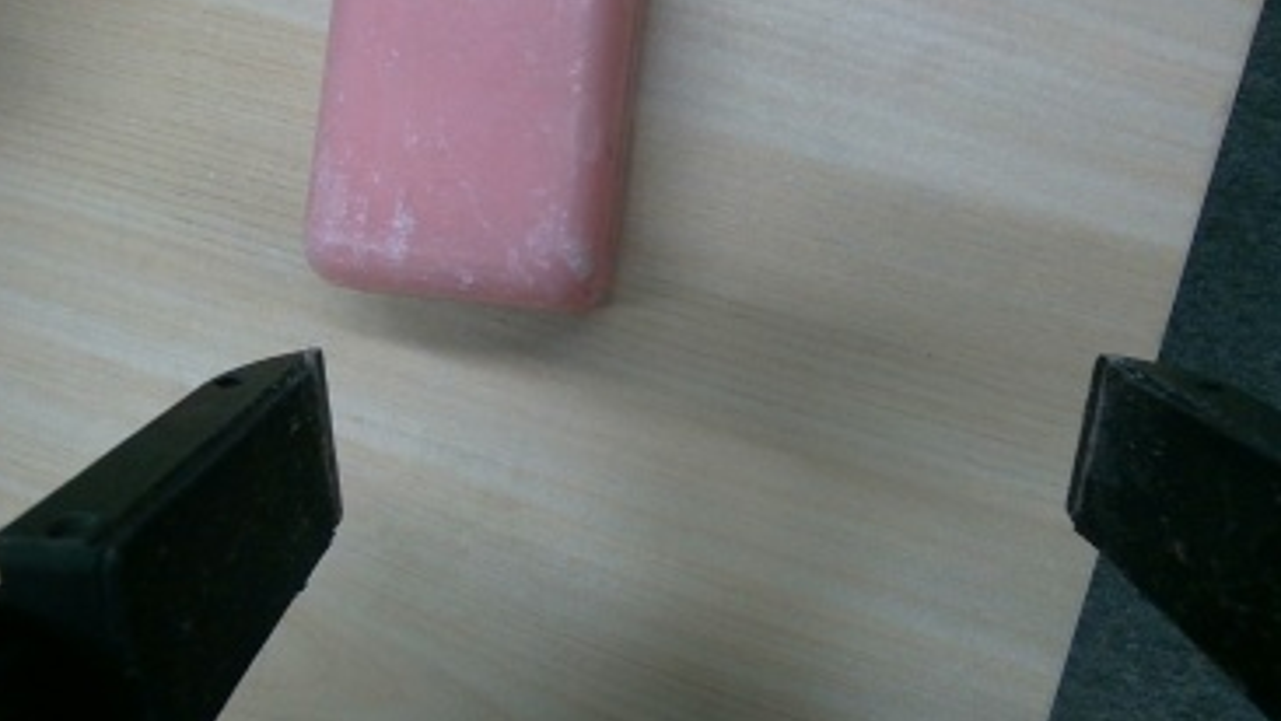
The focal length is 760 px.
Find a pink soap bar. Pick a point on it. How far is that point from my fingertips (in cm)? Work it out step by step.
Where the fingertips would meet: at (696, 373), depth ≈ 11.2 cm
Pink soap bar: at (474, 127), depth ≈ 12.7 cm
Ahead = object depth − fingertip depth = 12.7 − 11.2 = 1.5 cm
Right of the fingertips ≈ -3.6 cm
Down from the fingertips ≈ -4.0 cm
Distance = √(ahead² + right² + down²) = √(1.5² + (-3.6)² + (-4.0)²) = 5.6 cm
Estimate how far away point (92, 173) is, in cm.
16.9
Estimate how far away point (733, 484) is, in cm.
15.1
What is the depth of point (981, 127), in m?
0.15
